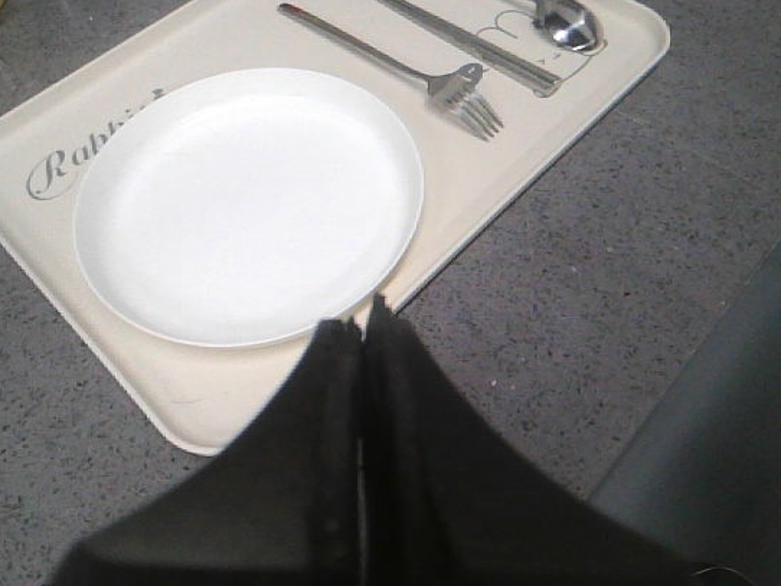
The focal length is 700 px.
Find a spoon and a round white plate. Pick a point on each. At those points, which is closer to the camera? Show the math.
Spoon: pixel (572, 28), depth: about 45.0 cm
Round white plate: pixel (248, 208), depth: about 38.6 cm
Compare the depths: 38.6 < 45.0
Answer: round white plate
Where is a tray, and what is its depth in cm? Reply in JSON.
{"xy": [18, 169], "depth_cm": 41.8}
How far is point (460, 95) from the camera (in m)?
0.419
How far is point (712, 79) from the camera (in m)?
0.426
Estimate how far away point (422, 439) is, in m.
0.078
